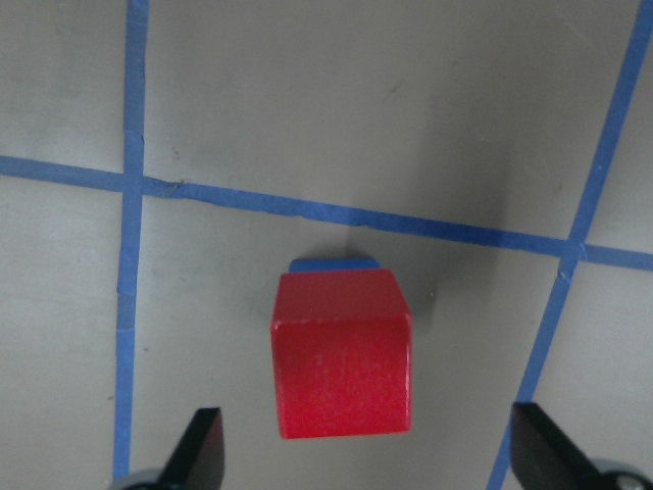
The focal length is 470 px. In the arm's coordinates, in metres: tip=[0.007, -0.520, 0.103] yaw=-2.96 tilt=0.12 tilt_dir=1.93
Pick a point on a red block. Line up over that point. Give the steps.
Red block: at (341, 324)
Where the gripper would land: (360, 394)
Error right in the image ≈ -0.006 m
Error up in the image ≈ 0.028 m
Image right, in the arm's axes = (cos(yaw), sin(yaw)) = (cos(-2.96), sin(-2.96)) = (-0.984, -0.181)
Image up, in the arm's axes = (-sin(yaw), cos(yaw)) = (0.181, -0.984)
Move = error right × image right + error up × image up = -0.006 × (-0.984, -0.181) + 0.028 × (0.181, -0.984) = (0.011, -0.026) m
New position = tip + move = (0.007, -0.520) + (0.011, -0.026) = (0.018, -0.546) m
Length of the move = √(0.011² + (-0.026)²) = 0.028 m
Lined up before the move (within 0.02 m)? 0.028 ≥ 0.02, so no
